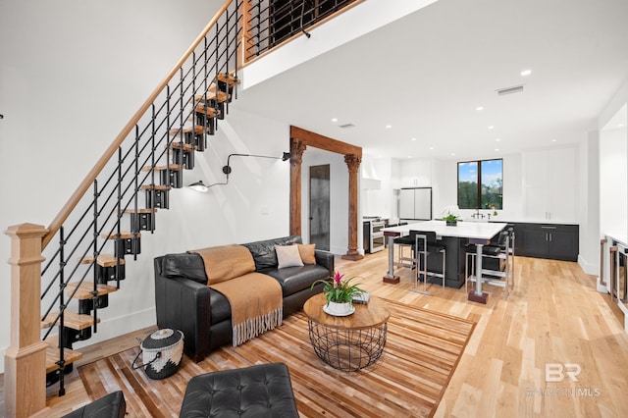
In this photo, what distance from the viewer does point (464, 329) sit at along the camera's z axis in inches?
117

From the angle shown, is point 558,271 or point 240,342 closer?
point 240,342

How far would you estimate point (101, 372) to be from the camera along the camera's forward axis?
7.46 ft

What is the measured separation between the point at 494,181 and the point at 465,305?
5.45 metres

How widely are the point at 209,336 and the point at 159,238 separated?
1438mm

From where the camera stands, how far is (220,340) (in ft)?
8.41

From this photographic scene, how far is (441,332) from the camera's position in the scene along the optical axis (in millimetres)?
2902

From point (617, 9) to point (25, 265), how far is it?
4394 millimetres

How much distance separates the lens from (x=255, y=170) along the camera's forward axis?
429cm

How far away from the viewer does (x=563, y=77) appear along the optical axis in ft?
9.67

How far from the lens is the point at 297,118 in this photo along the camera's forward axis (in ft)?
14.7

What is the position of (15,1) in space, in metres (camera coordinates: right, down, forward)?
(-2.62, -1.82, 2.36)

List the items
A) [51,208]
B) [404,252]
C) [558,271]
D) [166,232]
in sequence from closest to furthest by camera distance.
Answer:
1. [51,208]
2. [166,232]
3. [558,271]
4. [404,252]

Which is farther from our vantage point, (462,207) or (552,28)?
(462,207)

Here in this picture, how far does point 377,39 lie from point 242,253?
8.98 feet

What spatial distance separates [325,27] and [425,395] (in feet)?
10.6

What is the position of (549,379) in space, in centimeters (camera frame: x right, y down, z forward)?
(186, 135, 212)

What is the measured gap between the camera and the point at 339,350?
253cm

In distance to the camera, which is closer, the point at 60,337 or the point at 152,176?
the point at 60,337

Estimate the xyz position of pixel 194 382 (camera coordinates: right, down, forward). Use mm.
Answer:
(-661, 960, 1489)

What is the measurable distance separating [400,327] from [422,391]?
1.03m

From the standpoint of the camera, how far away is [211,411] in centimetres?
132

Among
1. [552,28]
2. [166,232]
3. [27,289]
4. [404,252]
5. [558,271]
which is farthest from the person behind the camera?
[404,252]
